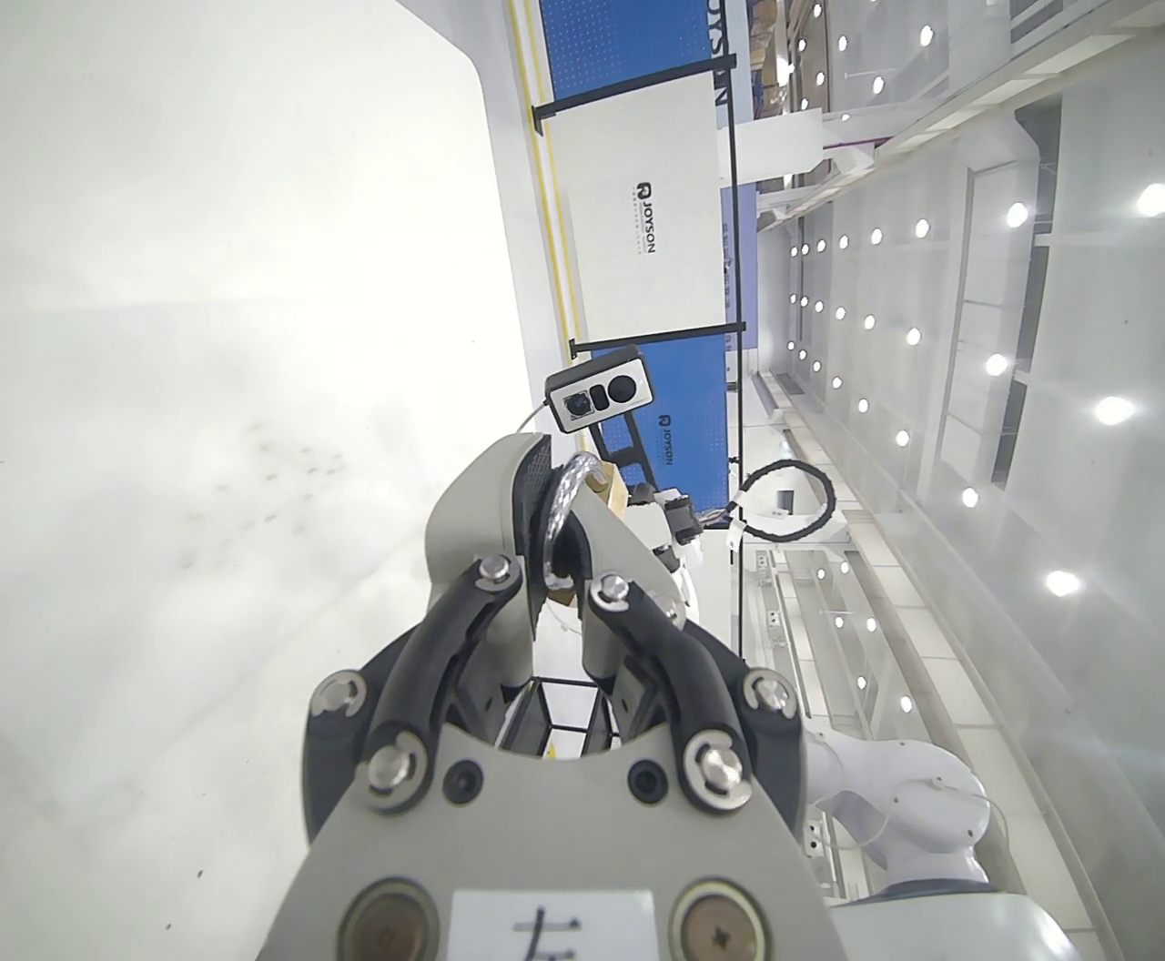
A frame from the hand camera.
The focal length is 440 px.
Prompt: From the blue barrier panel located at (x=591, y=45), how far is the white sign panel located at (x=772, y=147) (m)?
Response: About 2.719 meters, straight-line.

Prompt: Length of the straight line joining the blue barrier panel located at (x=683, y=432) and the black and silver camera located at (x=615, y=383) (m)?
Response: They're about 3.003 meters apart.

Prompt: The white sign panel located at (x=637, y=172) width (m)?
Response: I'd say 0.918 meters.

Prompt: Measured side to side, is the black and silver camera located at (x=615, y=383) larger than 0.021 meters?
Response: yes

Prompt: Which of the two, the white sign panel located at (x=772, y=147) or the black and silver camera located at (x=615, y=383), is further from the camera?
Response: The white sign panel, I'd say.

